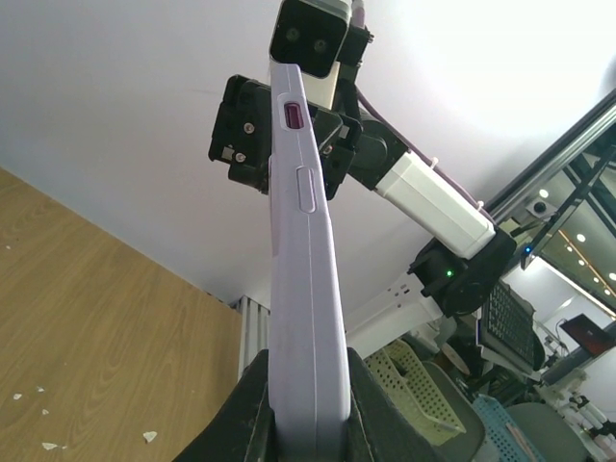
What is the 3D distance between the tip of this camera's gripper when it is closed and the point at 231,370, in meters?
0.600

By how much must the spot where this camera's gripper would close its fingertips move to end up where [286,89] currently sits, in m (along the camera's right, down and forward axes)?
(-0.008, -0.087, 0.040)

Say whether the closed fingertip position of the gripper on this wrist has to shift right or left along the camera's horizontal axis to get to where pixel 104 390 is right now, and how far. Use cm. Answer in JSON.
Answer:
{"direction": "left", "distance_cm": 24.8}

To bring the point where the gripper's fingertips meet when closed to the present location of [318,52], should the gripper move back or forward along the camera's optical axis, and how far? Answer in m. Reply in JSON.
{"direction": "forward", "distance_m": 0.142}

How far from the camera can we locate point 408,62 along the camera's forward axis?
0.660m

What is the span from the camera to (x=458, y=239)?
0.452 m

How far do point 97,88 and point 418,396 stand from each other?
101.1cm

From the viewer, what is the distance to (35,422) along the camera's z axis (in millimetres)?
380

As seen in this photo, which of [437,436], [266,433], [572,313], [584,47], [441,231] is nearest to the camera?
[266,433]

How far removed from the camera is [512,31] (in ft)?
2.174

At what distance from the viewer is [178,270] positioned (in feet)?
2.645

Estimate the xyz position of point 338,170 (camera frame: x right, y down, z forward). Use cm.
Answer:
(2.4, -4.9, 28.8)

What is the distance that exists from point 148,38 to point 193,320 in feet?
1.583

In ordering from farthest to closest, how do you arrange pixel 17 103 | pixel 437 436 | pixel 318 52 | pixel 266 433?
pixel 437 436 > pixel 17 103 > pixel 318 52 > pixel 266 433

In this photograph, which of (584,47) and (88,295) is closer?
(88,295)

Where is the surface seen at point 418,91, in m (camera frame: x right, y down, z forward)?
(0.204, -0.262, 0.688)

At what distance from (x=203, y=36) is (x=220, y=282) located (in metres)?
0.485

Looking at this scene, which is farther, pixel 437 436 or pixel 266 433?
pixel 437 436

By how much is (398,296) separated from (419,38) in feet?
1.462

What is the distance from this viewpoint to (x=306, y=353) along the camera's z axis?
63 mm

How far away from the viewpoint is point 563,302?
12.323ft

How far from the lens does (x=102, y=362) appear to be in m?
0.483

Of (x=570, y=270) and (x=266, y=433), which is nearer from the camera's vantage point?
(x=266, y=433)

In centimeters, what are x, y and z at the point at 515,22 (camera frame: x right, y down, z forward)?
(36.7, -37.4, 65.7)

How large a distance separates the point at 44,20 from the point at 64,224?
32.2cm

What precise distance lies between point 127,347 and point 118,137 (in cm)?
37.6

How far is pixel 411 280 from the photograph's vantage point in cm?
52.5
